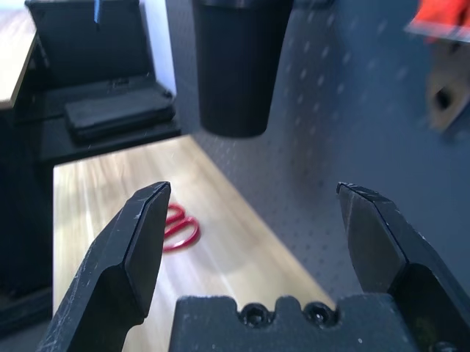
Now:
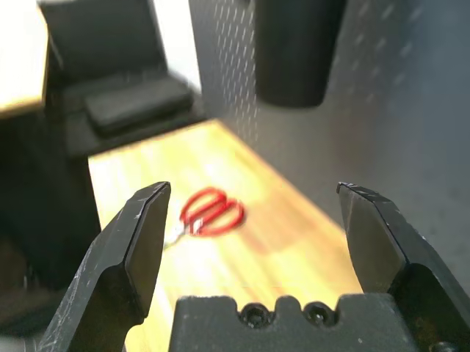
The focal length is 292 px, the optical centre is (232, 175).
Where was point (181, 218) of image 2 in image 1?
hidden
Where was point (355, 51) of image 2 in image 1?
[300, 85]
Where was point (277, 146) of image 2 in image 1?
[238, 167]
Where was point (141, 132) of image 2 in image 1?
[118, 141]
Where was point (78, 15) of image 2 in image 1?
[68, 20]
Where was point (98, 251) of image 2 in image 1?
on the gripper
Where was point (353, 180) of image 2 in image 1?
[299, 208]
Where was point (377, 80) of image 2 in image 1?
[318, 114]
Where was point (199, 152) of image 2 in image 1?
[167, 167]
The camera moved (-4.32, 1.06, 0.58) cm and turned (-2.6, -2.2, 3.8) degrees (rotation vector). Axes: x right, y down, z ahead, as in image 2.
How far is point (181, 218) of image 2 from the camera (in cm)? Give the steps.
Same point in image 1: hidden, so can't triangulate
Depth ≈ 42.1 cm
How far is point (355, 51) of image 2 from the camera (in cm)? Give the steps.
Same point in image 1: (300, 85)
Lens distortion: small
With the camera's turn undone = (300, 85) rotated by (2.6, 2.2, -3.8) degrees = (306, 65)
Shift in x = 306 - 355 = -49 px
Pixels from centre = 306 - 232 = 74 px
Depth = (focal length × move right - pixels from centre × move ahead) / shift = (292 × (-4.32) - 74 × 0.58) / (-49) = (-1261.44 - 42.92) / (-49) = -1304.36 / (-49) = 26.6 cm
